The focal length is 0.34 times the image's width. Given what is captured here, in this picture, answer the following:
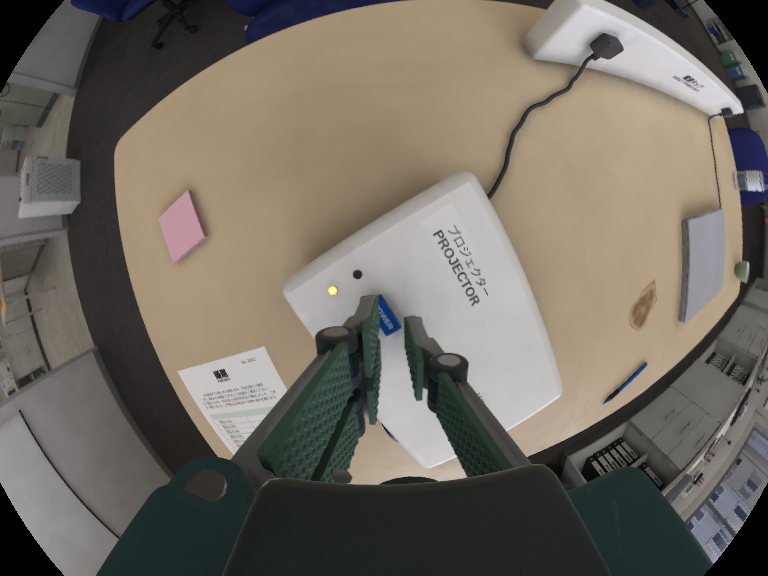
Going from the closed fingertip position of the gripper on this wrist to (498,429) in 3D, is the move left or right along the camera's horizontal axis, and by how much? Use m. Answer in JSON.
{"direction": "right", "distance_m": 0.036}

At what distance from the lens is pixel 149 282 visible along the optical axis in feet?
0.987

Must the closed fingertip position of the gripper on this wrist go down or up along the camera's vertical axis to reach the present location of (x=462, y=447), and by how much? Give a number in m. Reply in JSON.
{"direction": "down", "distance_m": 0.022}

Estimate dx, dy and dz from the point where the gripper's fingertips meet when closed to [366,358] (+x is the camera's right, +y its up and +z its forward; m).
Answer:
(-0.014, 0.004, -0.047)

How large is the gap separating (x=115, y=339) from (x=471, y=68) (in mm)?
2365

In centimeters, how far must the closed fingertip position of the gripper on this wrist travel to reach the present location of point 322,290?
8.0

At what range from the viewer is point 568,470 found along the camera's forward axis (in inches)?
45.71

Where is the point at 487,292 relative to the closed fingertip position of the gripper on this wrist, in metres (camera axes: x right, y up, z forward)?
(0.083, 0.035, 0.040)

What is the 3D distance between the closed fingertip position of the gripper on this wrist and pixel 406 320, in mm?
21

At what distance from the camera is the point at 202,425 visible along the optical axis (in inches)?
14.21

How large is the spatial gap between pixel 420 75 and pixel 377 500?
14.18 inches

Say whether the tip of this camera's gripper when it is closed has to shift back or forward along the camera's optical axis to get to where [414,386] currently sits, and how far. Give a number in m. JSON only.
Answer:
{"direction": "back", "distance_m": 0.040}

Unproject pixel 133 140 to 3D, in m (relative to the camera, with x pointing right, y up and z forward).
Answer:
(-0.439, 0.258, 0.246)

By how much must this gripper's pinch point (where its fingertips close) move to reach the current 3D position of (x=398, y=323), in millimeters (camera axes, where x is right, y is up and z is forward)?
(6, 10, 41)

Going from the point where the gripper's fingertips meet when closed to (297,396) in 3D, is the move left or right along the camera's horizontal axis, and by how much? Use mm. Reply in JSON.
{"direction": "left", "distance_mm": 32}

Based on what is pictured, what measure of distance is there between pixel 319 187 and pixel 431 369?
9.43 inches

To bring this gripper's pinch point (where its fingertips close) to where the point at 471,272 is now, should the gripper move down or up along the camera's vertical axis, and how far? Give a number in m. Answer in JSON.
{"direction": "up", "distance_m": 0.052}

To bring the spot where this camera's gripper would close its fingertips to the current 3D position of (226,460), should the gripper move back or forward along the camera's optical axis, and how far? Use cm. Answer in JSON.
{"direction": "back", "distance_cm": 13.0}

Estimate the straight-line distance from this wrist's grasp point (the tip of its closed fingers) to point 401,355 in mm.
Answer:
59

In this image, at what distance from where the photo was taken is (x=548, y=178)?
0.266 metres
